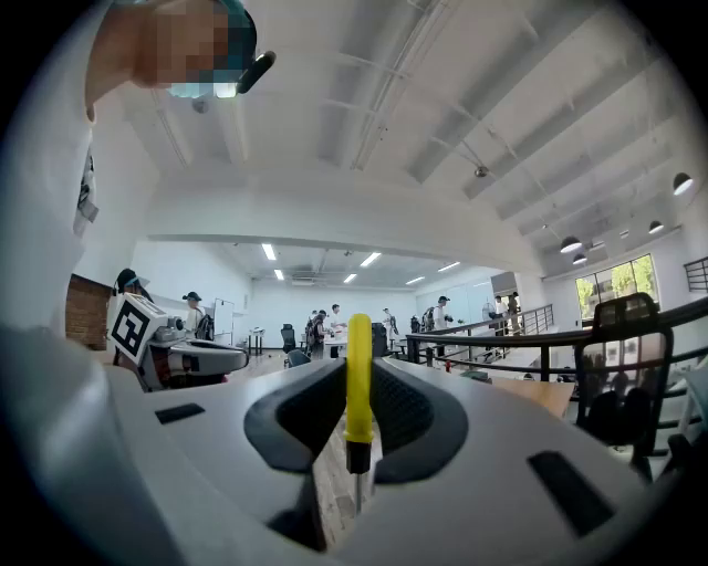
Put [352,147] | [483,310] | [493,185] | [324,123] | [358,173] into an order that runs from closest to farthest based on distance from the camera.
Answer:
[324,123] → [352,147] → [358,173] → [493,185] → [483,310]

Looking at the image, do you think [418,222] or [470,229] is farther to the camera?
[470,229]

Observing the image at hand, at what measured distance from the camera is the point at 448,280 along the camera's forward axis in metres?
5.696

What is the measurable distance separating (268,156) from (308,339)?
3750mm

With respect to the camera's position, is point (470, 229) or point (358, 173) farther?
point (470, 229)

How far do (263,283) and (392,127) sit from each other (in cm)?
588.0

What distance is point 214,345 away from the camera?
19.7 cm

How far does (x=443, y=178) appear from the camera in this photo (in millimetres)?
2795

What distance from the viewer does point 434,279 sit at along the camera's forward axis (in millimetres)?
5869

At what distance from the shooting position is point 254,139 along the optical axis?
1.600 metres

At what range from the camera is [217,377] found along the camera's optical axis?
0.170 m

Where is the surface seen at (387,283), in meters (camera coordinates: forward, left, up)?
(5.772, -1.043, -0.237)

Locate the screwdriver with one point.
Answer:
(358, 369)

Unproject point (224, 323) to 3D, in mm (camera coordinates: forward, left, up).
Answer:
(3750, 3673, -1280)

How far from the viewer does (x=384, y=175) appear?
2517mm

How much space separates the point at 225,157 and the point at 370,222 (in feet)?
7.755

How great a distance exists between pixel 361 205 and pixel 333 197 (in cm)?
40.0

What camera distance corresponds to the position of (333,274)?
6.122m
